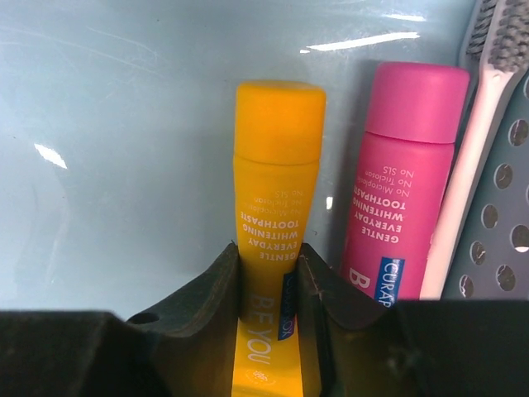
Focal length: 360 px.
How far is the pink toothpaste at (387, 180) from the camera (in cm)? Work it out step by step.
Real size ≈ 2.8 cm
Edge pixels: (356, 174), (443, 191)
Size in the image = sqrt((443 - 356)^2 + (191 - 174)^2) = 89 px
Depth = focal length * real size / size in the image = 360 * 2.8 / 89 = 11.3 cm
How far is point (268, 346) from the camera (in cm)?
13.4
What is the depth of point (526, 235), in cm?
10.7
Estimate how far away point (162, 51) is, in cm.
12.4
